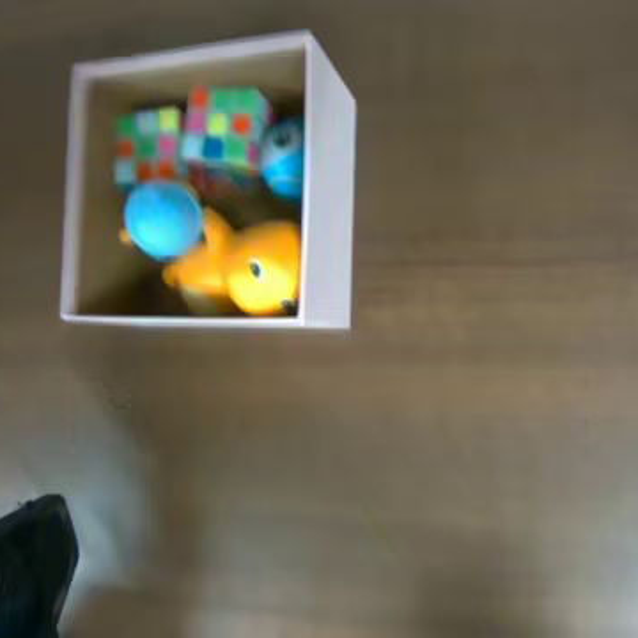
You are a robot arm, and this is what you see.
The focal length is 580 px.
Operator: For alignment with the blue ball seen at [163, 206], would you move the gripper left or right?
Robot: left
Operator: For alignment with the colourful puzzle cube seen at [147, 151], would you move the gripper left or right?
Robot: left
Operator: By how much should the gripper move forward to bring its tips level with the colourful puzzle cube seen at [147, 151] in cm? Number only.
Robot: 39.0
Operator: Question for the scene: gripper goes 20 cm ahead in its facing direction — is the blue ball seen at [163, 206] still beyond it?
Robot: yes
